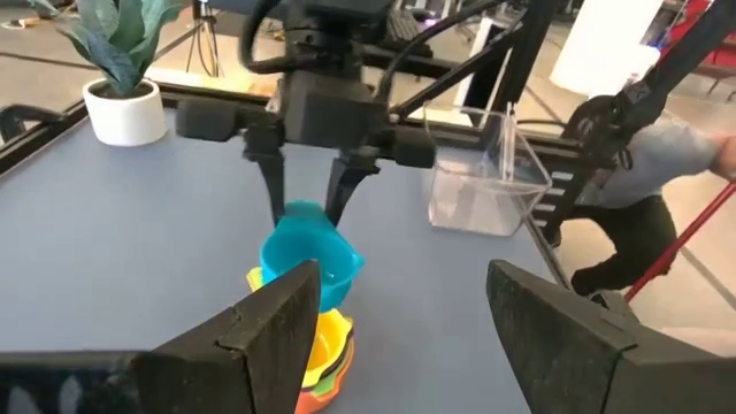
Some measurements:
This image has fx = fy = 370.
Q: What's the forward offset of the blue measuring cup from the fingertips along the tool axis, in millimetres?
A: 153 millimeters
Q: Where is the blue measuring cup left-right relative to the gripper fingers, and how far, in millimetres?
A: left by 59 millimeters
